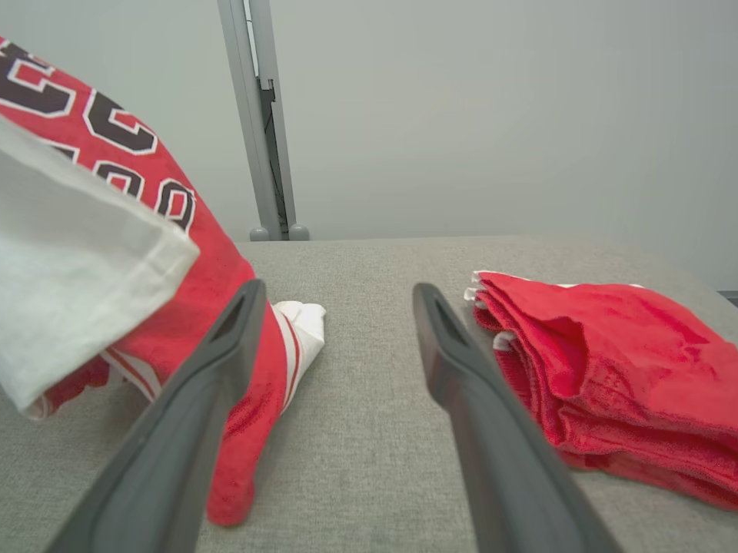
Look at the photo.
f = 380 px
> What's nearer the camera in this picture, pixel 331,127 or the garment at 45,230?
The garment at 45,230.
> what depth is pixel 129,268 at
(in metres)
0.148 m.
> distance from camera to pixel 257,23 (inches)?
21.4 in.
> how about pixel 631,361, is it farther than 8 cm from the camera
Yes.
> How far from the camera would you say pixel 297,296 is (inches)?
12.7 in.
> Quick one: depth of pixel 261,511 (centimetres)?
17.9 cm.
